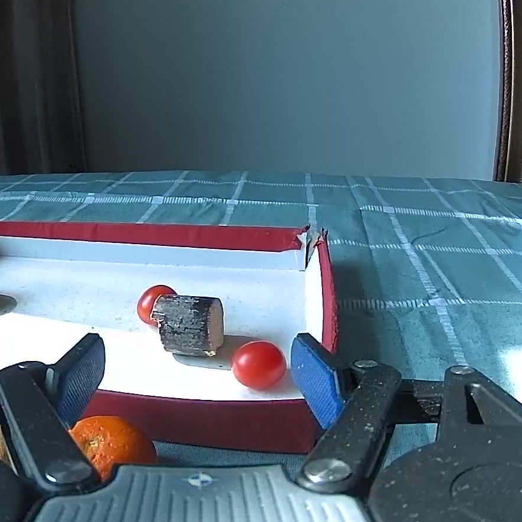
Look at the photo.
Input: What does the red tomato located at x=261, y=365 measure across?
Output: 2.7 centimetres
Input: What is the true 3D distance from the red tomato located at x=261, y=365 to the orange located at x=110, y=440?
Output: 9.0 centimetres
